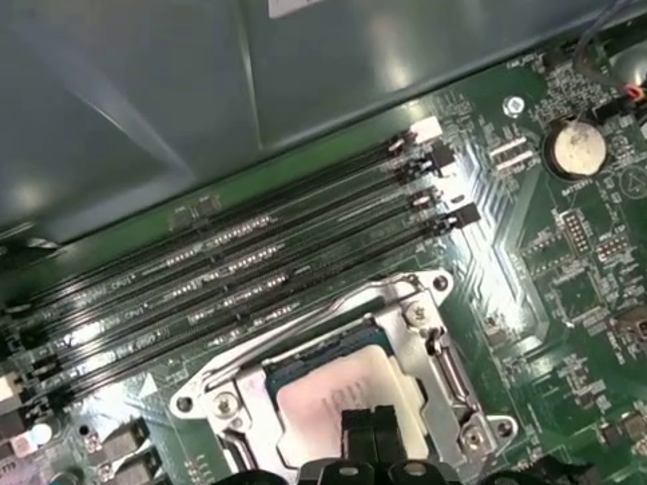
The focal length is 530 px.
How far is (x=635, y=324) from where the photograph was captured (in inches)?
7.04

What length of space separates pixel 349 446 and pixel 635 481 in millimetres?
127

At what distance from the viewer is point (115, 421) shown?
173mm

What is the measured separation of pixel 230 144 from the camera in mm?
148

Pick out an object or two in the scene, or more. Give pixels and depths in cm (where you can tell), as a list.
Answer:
- green motherboard (583, 298): 19.0 cm
- pale silvery-tan square cpu (345, 401)

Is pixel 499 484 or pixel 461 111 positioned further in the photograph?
pixel 461 111

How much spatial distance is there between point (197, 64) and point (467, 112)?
12.6 centimetres

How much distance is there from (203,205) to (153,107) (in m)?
0.080

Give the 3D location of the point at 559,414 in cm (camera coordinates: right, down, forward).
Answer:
(8.4, 6.1, 18.8)

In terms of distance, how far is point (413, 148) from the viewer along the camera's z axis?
173 mm

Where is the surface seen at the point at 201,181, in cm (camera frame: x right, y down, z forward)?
(-4.0, -2.0, 17.4)

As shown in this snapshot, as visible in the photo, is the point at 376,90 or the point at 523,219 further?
the point at 523,219

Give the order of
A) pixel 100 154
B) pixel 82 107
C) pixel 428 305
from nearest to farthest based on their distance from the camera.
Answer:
pixel 82 107 < pixel 100 154 < pixel 428 305

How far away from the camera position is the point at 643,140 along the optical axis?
194 millimetres

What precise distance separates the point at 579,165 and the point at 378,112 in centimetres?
7.4

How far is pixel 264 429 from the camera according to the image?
0.172 m

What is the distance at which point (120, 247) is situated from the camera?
6.85 inches

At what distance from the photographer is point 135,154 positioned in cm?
12.3
